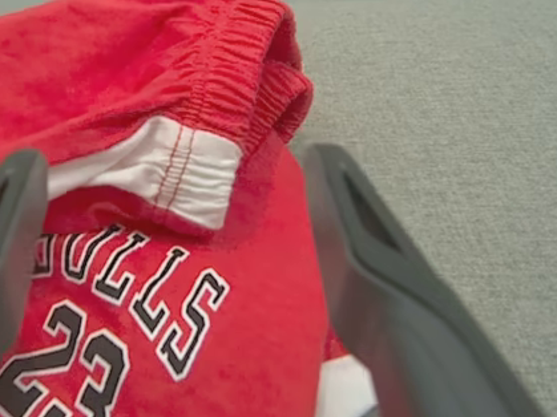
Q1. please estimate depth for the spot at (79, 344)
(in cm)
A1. 15.7 cm

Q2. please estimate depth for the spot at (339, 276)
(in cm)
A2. 9.5 cm

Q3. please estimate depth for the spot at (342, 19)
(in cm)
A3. 33.2 cm

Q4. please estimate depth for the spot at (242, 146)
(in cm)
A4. 16.9 cm

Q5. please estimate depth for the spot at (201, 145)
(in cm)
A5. 16.0 cm

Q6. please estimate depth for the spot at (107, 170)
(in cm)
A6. 15.9 cm

